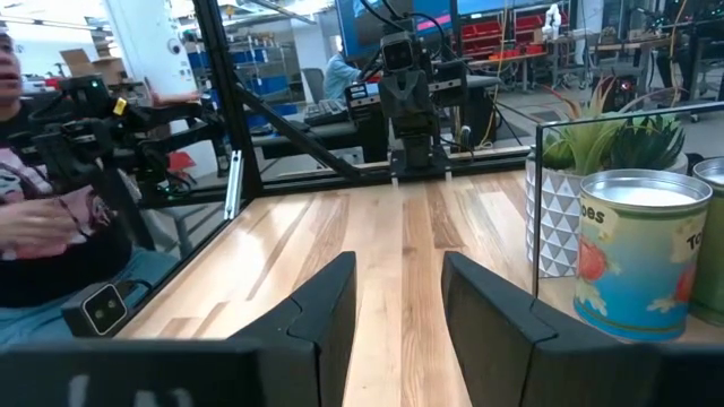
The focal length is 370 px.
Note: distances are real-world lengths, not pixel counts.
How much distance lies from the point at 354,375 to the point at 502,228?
28.0cm

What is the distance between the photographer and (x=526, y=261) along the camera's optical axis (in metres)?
0.40

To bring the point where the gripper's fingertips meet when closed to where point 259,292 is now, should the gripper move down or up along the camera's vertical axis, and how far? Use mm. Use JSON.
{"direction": "down", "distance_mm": 79}

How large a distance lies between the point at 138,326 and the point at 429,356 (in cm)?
29.8

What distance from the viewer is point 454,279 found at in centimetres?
9.2

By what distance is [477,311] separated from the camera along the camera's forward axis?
7.9 centimetres

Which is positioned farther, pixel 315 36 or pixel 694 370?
pixel 315 36

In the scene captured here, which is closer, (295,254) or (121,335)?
(121,335)

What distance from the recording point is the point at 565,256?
0.960 feet

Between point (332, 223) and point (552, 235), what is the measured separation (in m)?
0.33

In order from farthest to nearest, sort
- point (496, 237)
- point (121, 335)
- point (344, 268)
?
1. point (496, 237)
2. point (121, 335)
3. point (344, 268)

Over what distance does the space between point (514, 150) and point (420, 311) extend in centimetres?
46.9

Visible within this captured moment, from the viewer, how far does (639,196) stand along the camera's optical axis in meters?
0.25

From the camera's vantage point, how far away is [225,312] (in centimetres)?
38.2

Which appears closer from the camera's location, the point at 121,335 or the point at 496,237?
the point at 121,335

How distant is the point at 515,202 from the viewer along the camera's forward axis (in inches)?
21.14

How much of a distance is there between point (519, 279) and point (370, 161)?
45.7 centimetres

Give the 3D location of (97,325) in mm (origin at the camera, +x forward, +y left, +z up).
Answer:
(382, 282, -126)

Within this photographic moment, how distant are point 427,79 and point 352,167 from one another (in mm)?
213

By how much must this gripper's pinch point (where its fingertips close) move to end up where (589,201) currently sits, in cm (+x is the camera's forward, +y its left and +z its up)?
(13.7, -14.0, 2.1)

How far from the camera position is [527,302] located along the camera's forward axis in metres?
0.07

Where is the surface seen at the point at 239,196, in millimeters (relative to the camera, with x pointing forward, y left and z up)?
(638, 220, 15)

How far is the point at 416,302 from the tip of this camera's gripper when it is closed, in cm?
26.5

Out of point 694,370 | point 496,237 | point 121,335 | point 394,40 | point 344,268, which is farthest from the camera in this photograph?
point 394,40

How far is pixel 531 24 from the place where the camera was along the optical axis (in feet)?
10.28

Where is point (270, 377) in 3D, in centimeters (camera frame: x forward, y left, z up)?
(3.9, 1.0, -1.8)

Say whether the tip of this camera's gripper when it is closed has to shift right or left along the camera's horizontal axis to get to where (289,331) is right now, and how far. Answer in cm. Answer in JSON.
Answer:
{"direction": "left", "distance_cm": 2.4}
